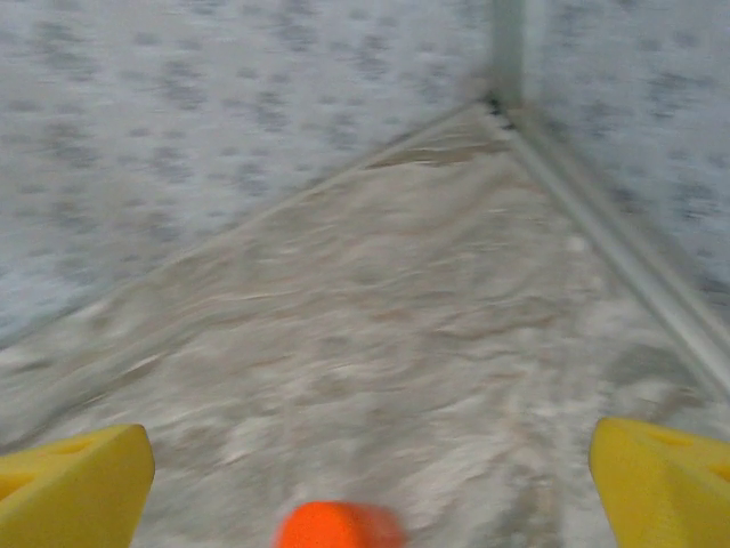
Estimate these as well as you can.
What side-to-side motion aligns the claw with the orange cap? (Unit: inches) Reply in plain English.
Lining my fingers up with the orange cap takes a sideways move of 0.9 inches to the left.
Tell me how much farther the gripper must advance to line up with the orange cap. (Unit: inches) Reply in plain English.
The gripper's remaining advance to be level with the orange cap is 3.6 inches.
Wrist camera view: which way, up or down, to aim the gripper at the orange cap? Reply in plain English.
Pointing the TCP at the orange cap means moving it in the image down.
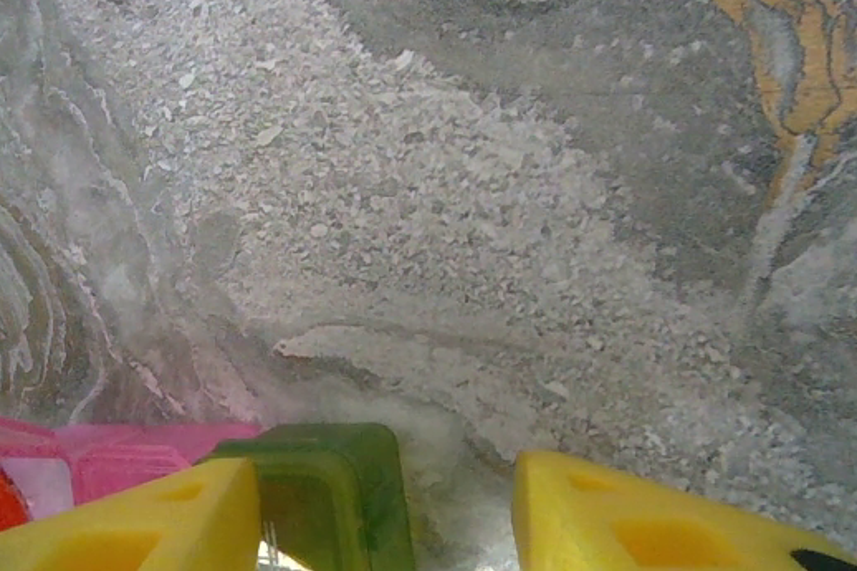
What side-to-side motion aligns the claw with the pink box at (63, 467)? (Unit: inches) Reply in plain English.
Lining my fingers up with the pink box takes a sideways move of 2.2 inches to the left.
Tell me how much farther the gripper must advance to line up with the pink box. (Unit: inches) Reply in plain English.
The gripper's remaining advance to be level with the pink box is 0.6 inches.
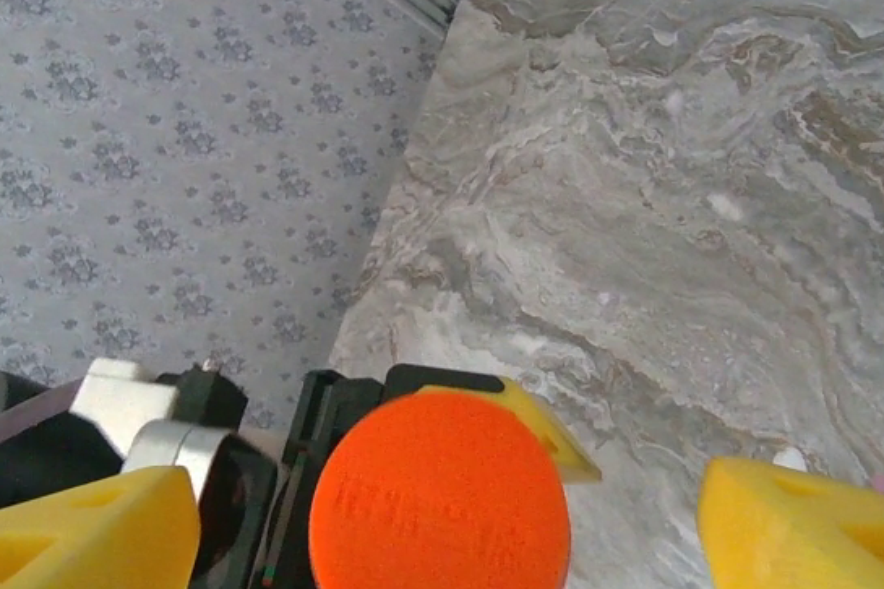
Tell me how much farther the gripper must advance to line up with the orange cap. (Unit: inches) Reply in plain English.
The gripper's remaining advance to be level with the orange cap is 0.6 inches.
